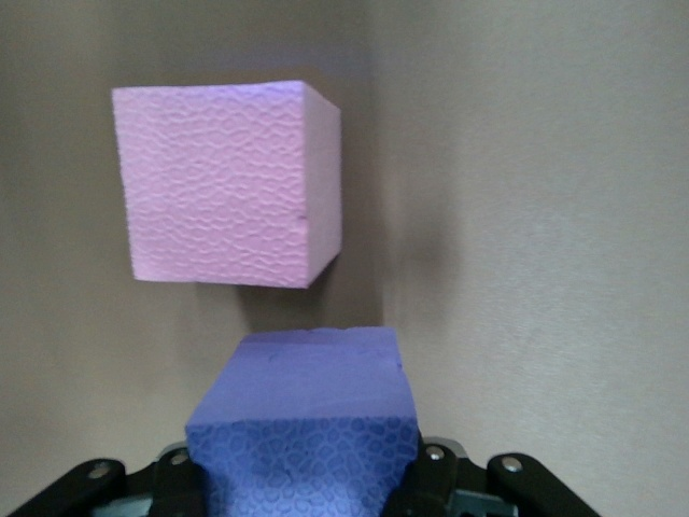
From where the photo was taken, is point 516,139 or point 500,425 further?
point 500,425

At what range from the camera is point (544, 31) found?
153mm

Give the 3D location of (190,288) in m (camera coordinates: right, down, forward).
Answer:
(-0.078, 0.014, 0.206)

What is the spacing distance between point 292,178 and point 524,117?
0.326ft

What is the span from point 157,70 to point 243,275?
11.8cm

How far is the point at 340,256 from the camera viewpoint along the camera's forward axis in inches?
7.40

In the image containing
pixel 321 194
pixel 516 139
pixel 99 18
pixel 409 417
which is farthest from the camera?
pixel 99 18

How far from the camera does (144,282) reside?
8.28 inches

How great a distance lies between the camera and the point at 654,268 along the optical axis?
0.537 feet

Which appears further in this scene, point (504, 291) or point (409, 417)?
point (504, 291)

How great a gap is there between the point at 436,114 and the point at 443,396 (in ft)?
0.411

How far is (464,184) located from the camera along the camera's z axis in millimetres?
171

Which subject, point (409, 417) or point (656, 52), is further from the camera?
point (656, 52)

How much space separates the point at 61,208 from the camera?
210 millimetres

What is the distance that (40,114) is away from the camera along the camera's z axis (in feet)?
0.660

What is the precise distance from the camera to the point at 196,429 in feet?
0.347

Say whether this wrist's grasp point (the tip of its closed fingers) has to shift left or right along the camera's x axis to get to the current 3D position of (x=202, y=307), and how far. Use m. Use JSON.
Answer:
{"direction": "left", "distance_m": 0.061}

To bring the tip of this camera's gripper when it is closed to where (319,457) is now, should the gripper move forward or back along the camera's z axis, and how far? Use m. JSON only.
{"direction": "back", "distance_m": 0.055}

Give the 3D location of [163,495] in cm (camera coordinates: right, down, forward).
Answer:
(-4.1, 5.2, 9.1)

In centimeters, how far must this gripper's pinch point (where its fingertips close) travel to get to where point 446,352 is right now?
6.3

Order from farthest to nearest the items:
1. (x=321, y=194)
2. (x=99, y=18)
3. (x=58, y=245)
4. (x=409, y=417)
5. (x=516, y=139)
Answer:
1. (x=58, y=245)
2. (x=99, y=18)
3. (x=516, y=139)
4. (x=321, y=194)
5. (x=409, y=417)

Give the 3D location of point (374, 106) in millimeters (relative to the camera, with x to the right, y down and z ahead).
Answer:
(11, -63, 171)

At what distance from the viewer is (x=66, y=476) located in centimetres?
10.4

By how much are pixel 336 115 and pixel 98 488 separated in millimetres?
142

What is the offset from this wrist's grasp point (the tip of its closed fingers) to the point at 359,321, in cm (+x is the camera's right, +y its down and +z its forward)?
(1.6, -3.1, 2.9)

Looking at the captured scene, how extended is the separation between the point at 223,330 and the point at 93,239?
0.081 m

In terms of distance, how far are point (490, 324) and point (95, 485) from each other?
150mm
